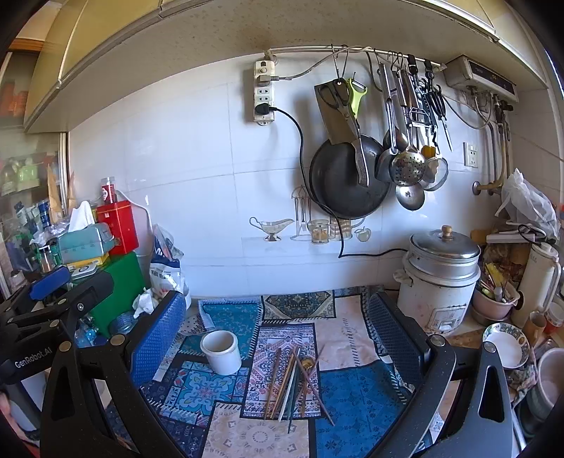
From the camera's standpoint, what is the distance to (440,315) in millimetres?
416

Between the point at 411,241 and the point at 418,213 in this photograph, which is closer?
the point at 411,241

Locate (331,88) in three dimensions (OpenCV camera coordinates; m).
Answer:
(0.142, -0.368, 0.454)

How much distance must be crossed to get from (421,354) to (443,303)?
525mm

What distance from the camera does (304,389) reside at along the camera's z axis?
1.317ft

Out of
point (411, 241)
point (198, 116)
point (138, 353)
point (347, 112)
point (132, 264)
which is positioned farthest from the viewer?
point (132, 264)

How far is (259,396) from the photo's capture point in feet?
1.29

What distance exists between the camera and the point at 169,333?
0.09m

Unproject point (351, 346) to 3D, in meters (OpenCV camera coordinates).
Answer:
(0.212, 0.315, 0.520)

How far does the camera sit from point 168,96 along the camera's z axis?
0.56 metres

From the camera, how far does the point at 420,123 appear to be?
1.400ft

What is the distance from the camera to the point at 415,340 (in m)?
0.07

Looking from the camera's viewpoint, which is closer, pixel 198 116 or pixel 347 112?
pixel 347 112

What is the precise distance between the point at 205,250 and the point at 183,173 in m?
0.27

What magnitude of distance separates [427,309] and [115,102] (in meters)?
1.27

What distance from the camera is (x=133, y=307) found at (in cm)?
61.3

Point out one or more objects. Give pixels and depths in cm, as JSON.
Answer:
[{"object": "white cup", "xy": [221, 352], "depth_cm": 43.2}, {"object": "metal rice cooker", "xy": [440, 278], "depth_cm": 41.0}, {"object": "patchwork mat", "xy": [352, 395], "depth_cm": 36.6}]

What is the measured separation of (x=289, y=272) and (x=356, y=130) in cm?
47.2
